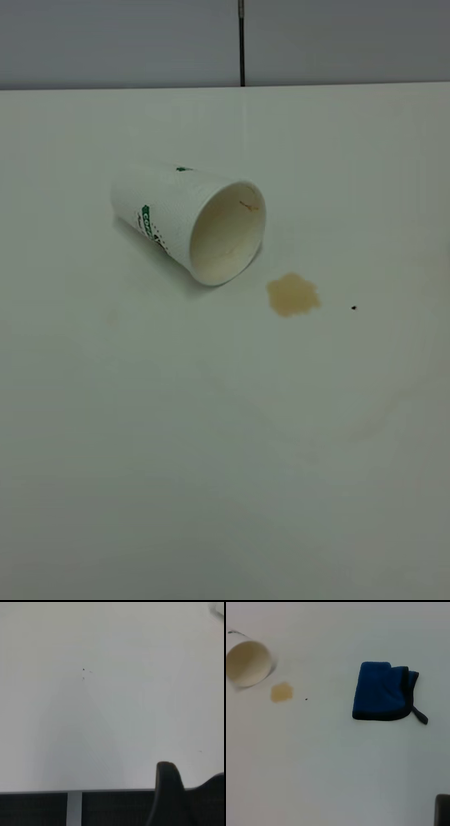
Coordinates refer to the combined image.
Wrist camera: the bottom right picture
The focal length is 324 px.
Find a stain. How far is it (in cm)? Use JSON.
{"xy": [281, 692], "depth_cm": 60.0}
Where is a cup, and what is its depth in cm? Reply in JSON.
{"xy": [247, 662], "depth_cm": 60.7}
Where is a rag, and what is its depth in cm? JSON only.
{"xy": [382, 692], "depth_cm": 57.7}
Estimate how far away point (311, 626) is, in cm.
69.6
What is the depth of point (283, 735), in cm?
54.9
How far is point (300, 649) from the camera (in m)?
0.659
